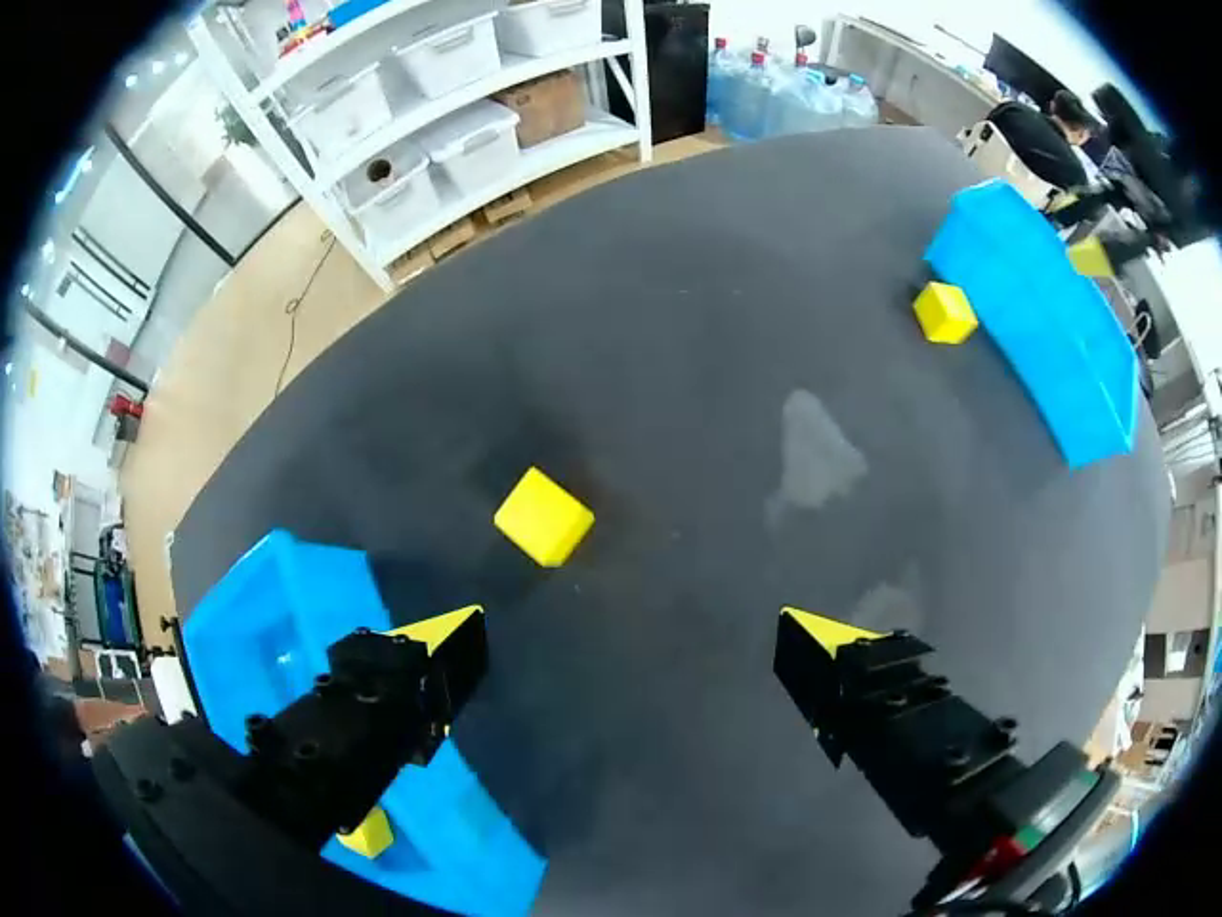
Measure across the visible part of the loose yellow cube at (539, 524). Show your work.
Physical size ≈ 3.1 cm
Opposite edges: (521, 549), (565, 492)
Size in pixels = √((565 - 521)² + (549 - 492)²) = 72 px
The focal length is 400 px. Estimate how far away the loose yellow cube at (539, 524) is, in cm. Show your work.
Distance = focal length × physical size / size in pixels = 400 × 3.1 / 72 = 17.2 cm
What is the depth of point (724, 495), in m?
0.20
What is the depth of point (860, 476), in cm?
19.2
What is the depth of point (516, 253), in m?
0.25
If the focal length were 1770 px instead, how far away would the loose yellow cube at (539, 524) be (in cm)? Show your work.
Distance = focal length × physical size / size in pixels = 1770 × 3.1 / 72 = 76.2 cm
